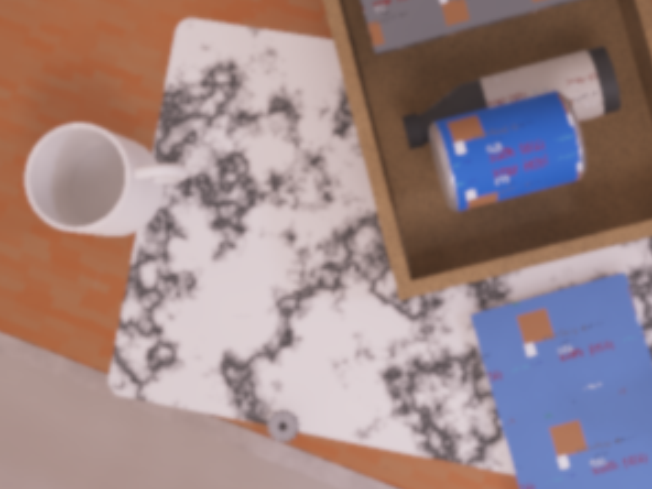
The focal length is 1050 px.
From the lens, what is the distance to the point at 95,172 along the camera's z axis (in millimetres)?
974

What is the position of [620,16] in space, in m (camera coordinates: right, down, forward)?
(0.259, -0.201, 0.911)

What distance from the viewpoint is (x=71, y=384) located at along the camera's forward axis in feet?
6.349

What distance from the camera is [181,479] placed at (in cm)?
158.9

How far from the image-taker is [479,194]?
0.817 m

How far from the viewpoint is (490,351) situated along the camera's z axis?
91.1 cm

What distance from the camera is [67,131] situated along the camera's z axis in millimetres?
892

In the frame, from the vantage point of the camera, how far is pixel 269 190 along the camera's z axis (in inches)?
37.56

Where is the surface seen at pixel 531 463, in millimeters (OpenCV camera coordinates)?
(175, 186, 902)

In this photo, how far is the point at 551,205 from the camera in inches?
36.00

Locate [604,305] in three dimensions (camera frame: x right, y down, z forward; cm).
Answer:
(23.8, 5.2, 89.8)

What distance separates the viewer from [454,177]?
2.642 ft
